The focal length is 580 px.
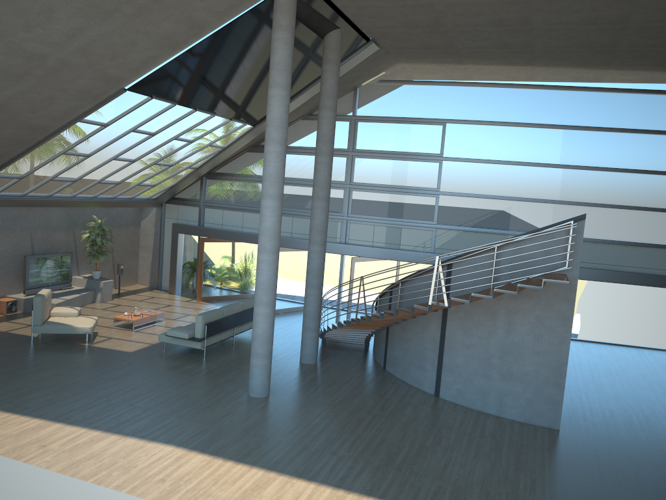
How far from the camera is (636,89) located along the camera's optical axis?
1398 centimetres

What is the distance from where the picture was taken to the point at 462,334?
34.2 ft

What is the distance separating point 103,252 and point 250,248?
442 cm

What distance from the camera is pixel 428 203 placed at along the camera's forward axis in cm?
1527

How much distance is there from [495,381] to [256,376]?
417 cm

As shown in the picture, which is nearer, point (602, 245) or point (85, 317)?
point (85, 317)

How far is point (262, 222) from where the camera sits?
32.2 feet

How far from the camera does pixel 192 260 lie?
2093 centimetres

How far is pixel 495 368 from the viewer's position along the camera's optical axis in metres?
10.1

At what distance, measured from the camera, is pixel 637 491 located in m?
7.74

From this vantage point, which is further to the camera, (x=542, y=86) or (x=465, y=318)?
(x=542, y=86)

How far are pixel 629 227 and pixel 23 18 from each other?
44.4 ft

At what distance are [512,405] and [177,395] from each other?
5756mm

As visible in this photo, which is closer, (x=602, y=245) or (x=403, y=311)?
(x=403, y=311)

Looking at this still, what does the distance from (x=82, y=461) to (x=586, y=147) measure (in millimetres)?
12922

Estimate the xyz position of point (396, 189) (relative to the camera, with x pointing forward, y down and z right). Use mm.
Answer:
(15410, -1607, 1694)

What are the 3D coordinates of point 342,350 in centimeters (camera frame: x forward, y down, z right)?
(1351, 235, 22)

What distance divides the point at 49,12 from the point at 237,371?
6.95 meters

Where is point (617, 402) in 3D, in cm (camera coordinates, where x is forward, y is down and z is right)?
(1138, 300, 561)

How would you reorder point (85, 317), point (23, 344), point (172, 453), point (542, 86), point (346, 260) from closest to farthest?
point (172, 453) → point (23, 344) → point (85, 317) → point (542, 86) → point (346, 260)

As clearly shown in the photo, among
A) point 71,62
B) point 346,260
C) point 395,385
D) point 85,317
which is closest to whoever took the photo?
point 71,62

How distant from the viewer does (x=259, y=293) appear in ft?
32.6

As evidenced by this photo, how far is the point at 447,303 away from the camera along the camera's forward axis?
9410mm
